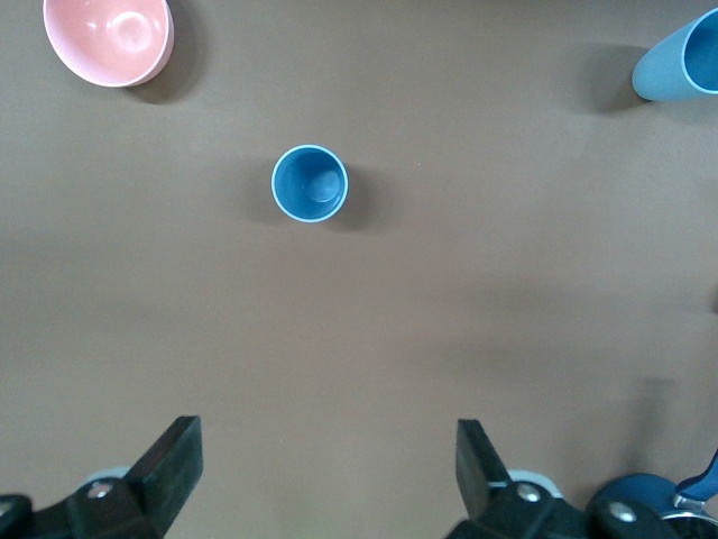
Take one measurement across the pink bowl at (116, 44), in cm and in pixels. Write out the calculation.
Physical size ~ 13.0 cm
Edge pixels: (51, 43), (173, 43)
Size in pixels = 173 - 51 = 122 px
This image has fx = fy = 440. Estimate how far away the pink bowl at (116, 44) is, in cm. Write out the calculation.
Distance = focal length * physical size / size in pixels = 440 * 13.0 / 122 = 46.9 cm
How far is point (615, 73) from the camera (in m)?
0.515
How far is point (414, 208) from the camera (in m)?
0.555
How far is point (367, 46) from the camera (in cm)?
51.5
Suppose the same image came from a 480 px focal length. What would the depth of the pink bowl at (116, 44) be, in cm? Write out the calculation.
Distance = focal length * physical size / size in pixels = 480 * 13.0 / 122 = 51.1 cm
